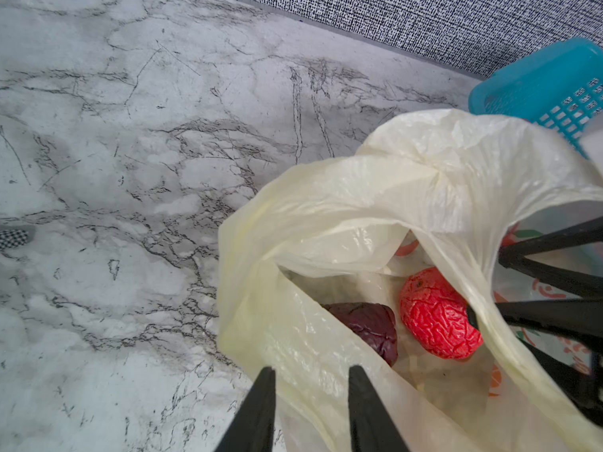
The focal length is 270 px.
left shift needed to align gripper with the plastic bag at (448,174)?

No

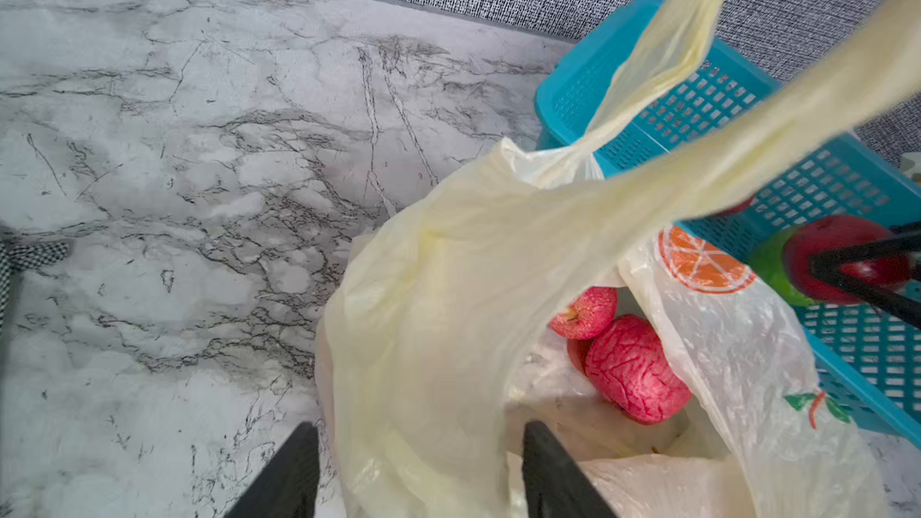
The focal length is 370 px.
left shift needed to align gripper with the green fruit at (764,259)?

No

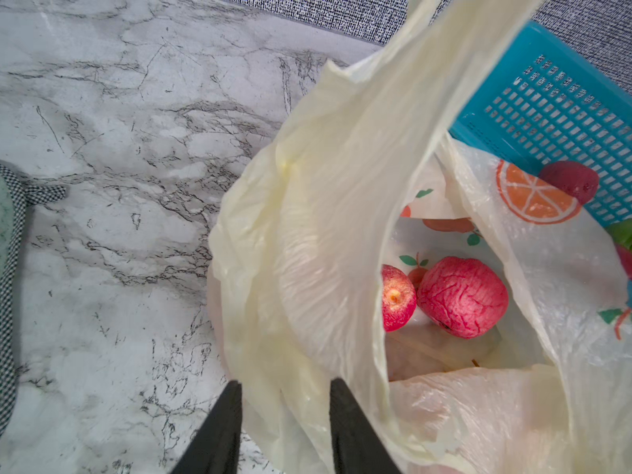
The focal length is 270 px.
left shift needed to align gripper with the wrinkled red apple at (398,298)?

No

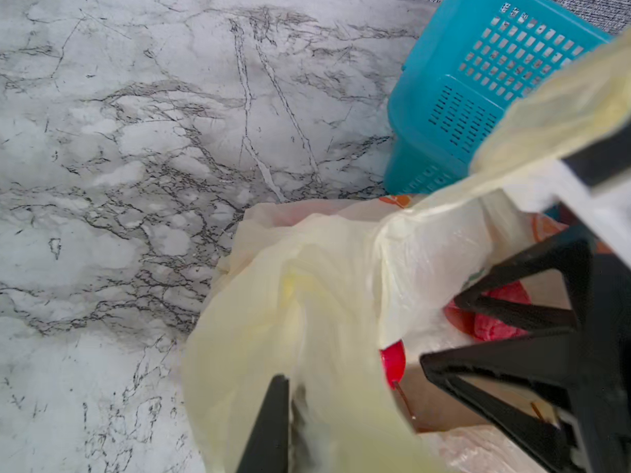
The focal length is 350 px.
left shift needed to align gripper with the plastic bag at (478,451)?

No

